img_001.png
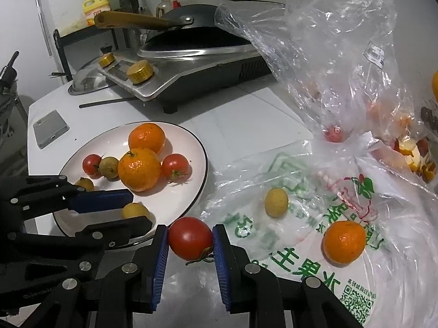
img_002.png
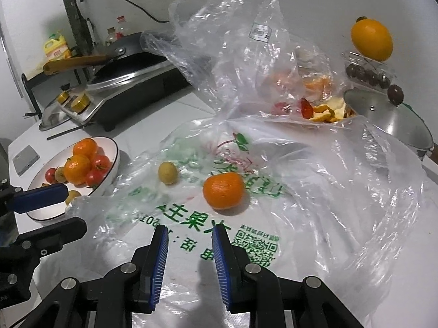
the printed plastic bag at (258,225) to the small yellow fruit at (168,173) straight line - 11.7 cm
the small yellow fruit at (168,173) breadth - 2.5 cm
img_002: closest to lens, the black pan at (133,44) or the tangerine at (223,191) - the tangerine
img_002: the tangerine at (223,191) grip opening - 4.1 cm
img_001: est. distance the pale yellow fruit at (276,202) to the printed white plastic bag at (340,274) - 9.7 cm
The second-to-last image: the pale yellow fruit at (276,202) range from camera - 16.9 cm
